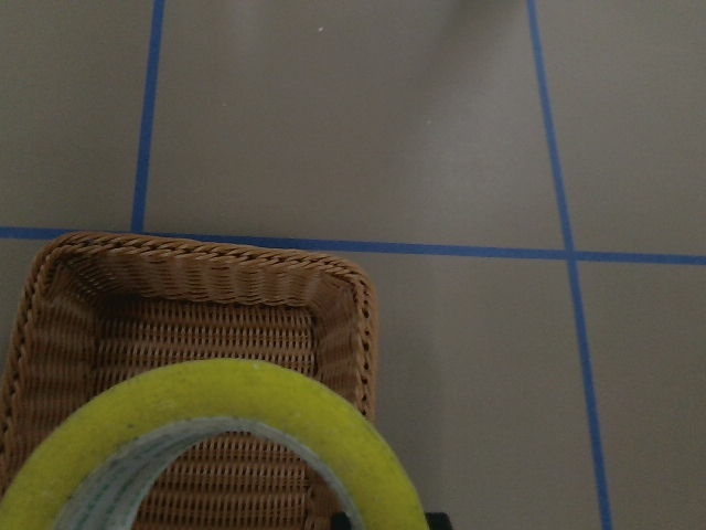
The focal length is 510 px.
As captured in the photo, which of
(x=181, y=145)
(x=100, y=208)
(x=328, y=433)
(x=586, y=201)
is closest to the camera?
(x=328, y=433)

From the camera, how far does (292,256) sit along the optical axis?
1.235 ft

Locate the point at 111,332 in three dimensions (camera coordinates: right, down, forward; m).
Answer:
(-0.193, 0.053, 0.409)

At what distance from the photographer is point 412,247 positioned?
19.35 inches

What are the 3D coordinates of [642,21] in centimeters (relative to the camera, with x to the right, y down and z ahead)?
(35.8, -30.3, 62.9)

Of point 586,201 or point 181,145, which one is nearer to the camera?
point 181,145

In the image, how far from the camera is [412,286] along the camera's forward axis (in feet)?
1.588

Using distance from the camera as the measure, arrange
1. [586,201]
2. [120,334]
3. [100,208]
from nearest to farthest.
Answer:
1. [120,334]
2. [100,208]
3. [586,201]

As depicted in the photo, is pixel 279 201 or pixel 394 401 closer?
pixel 394 401

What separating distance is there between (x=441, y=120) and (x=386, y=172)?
3.57 inches

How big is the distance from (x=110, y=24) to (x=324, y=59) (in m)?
0.210

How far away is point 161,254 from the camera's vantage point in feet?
1.173

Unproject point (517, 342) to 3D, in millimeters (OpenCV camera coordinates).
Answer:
(158, 72, 490)

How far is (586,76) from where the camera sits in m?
0.584

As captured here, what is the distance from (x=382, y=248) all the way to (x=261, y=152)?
0.148m

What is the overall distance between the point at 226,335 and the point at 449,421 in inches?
8.27

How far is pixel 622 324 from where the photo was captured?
20.43 inches

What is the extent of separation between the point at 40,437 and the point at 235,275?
16.9 cm

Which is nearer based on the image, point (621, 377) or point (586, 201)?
point (621, 377)

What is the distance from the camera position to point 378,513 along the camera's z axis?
0.395 feet

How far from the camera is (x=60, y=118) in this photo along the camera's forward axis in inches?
18.10

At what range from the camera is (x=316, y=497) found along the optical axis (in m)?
0.382

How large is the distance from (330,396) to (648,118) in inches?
23.98
